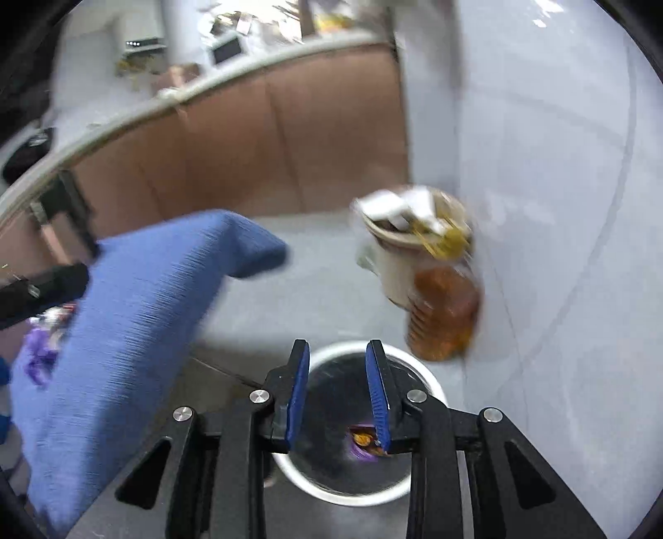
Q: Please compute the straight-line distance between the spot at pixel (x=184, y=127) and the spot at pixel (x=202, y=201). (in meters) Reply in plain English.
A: It's about 0.364 meters.
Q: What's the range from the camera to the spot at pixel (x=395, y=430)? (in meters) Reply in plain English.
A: Estimated at 0.064 meters.
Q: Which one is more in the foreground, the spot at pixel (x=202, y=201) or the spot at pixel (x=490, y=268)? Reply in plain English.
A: Pretty sure it's the spot at pixel (x=490, y=268).
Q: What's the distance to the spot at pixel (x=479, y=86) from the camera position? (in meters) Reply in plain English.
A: Close to 0.330 meters.
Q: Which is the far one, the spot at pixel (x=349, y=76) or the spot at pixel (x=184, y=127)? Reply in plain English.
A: The spot at pixel (x=184, y=127) is more distant.
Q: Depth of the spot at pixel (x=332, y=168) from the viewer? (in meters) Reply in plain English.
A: Roughly 0.901 meters from the viewpoint.
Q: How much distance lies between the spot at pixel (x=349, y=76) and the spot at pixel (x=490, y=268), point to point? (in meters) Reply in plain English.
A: That's roughly 0.722 meters.
